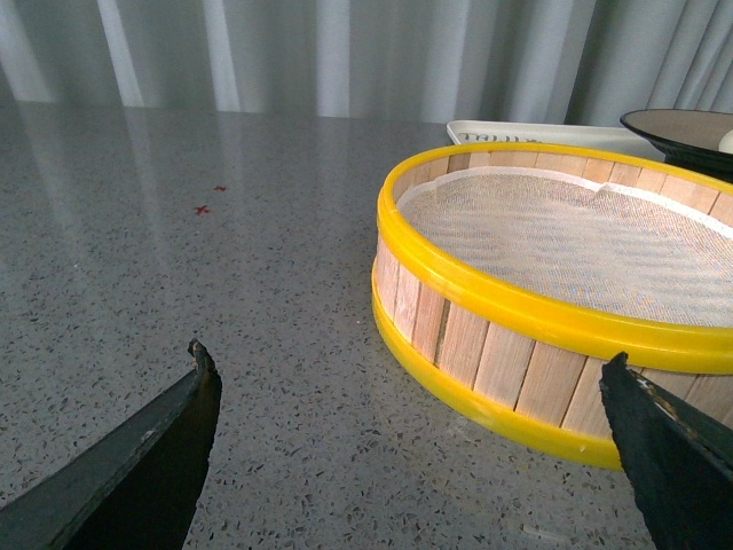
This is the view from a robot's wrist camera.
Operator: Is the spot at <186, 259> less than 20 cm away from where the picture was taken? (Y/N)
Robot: N
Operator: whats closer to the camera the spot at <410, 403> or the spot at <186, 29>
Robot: The spot at <410, 403>
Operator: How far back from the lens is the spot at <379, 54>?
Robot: 63.1 cm
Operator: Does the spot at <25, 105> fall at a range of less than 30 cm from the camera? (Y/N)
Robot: N
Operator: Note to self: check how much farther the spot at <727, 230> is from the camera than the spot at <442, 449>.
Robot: 9.1 cm
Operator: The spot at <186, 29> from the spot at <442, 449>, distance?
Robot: 66.8 cm
